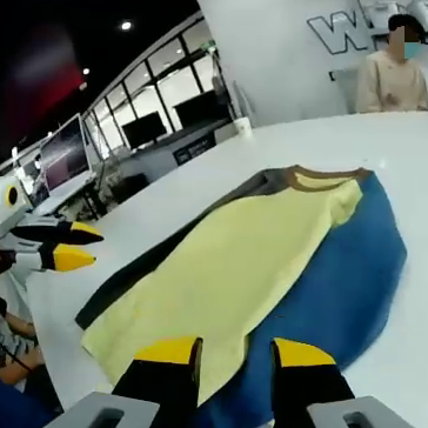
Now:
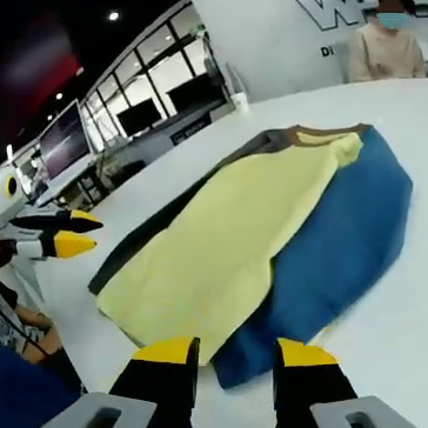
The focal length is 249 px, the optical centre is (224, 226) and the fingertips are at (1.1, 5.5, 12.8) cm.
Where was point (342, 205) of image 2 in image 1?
[334, 271]
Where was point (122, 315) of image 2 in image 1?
[106, 356]
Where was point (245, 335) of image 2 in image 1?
[215, 408]
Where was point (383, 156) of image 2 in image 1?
[382, 213]
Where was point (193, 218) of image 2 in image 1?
[181, 263]
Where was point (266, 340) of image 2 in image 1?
[234, 411]
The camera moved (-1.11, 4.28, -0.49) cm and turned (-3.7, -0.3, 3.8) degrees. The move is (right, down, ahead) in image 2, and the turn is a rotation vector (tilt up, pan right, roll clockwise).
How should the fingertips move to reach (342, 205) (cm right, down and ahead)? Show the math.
In image 1: (334, 271)
Lens distortion: too large to triangulate
Depth ≈ 21.7 cm
Right of the camera ≈ 11.2 cm
Down from the camera ≈ -2.0 cm
Offset = (right, down, depth) − fingertips = (11.2, -2.0, 21.7) − (1.1, 5.5, 12.8) = (10.1, -7.5, 8.9) cm
Would closing now pinch that exact spot? no
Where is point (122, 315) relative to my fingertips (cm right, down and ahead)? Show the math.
In image 1: (106, 356)
Lens distortion: too large to triangulate
Depth ≈ 23.3 cm
Right of the camera ≈ -10.6 cm
Down from the camera ≈ 9.4 cm
Offset = (right, down, depth) − fingertips = (-10.6, 9.4, 23.3) − (1.1, 5.5, 12.8) = (-11.7, 3.9, 10.5) cm
Would closing now pinch that exact spot? no
